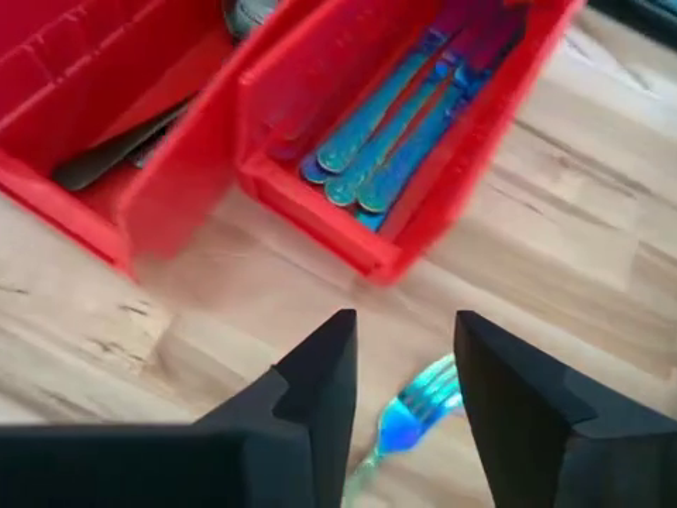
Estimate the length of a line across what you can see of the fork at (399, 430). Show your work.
True span ≈ 2.5 cm
Opposite edges: (382, 412), (414, 446)
Apparent span = √((414 - 382)² + (446 - 412)²) = 47 px
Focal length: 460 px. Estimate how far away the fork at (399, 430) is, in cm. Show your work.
Depth = focal length × true span / apparent span = 460 × 2.5 / 47 = 24.5 cm
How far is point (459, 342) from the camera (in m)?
0.105
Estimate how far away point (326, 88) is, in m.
0.256
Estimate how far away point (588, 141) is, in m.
0.338
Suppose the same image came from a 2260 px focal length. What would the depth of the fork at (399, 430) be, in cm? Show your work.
Depth = focal length × true span / apparent span = 2260 × 2.5 / 47 = 120.2 cm
